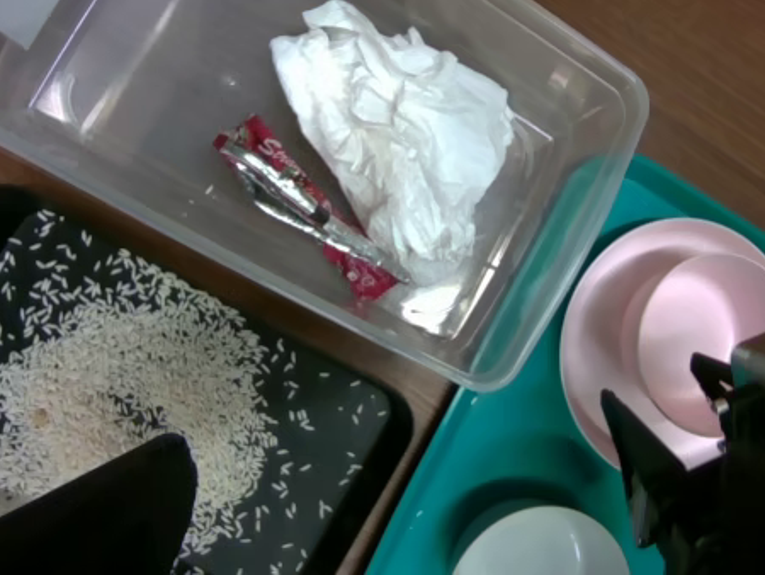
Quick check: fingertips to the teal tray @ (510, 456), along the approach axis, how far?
21.2 centimetres
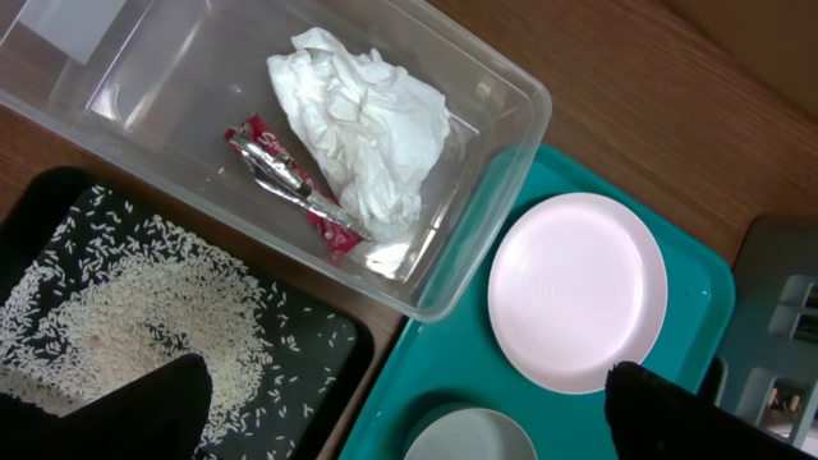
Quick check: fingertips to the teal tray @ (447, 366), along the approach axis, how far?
21.4 centimetres
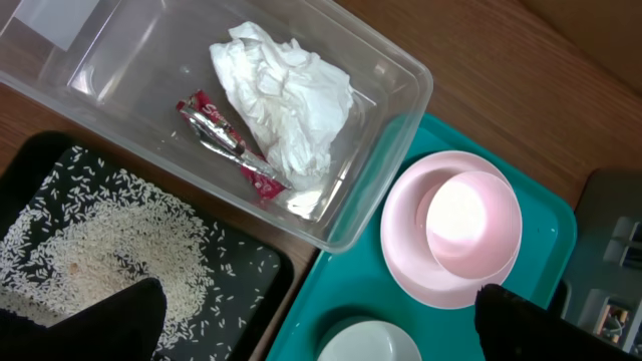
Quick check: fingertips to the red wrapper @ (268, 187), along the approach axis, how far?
23.3 centimetres
